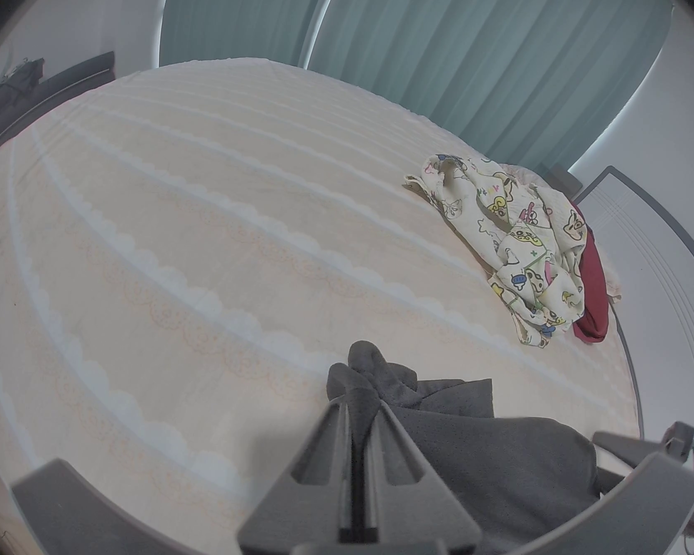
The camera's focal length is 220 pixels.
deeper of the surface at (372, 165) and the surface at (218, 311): the surface at (372, 165)
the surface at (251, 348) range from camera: 11.3 cm
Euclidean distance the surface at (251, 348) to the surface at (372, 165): 28.7 cm
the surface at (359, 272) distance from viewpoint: 17.0 cm
